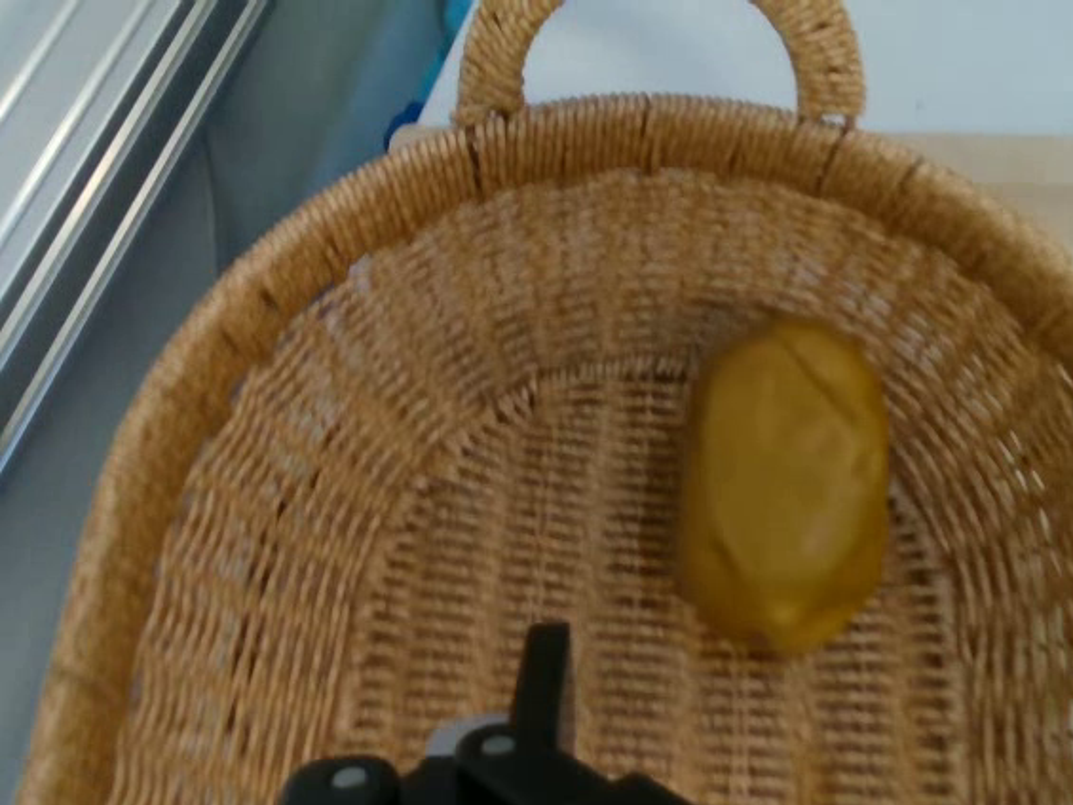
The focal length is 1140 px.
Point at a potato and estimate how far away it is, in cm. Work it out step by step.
Pixel: (787, 486)
Opposite edges: (782, 316), (782, 657)
Span in the image = 657 - 316 = 341 px
True span ≈ 8.9 cm
Distance from the camera = focal length · true span / span in the image = 1140 · 8.9 / 341 = 29.8 cm
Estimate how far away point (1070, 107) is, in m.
0.414
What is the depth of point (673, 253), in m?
0.347
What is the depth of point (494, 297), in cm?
34.9
